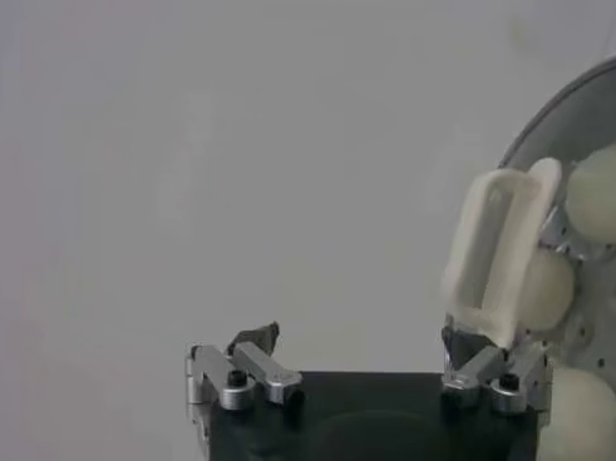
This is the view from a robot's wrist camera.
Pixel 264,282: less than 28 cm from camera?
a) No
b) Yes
a) No
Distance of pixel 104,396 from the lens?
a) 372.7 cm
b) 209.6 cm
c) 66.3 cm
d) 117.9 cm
c) 66.3 cm
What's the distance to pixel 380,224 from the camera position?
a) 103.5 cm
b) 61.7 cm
b) 61.7 cm
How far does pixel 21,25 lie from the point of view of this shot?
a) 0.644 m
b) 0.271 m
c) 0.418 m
a) 0.644 m
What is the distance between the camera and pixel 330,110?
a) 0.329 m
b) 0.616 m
b) 0.616 m
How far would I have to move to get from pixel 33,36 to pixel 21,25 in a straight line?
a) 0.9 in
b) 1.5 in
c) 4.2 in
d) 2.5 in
a) 0.9 in
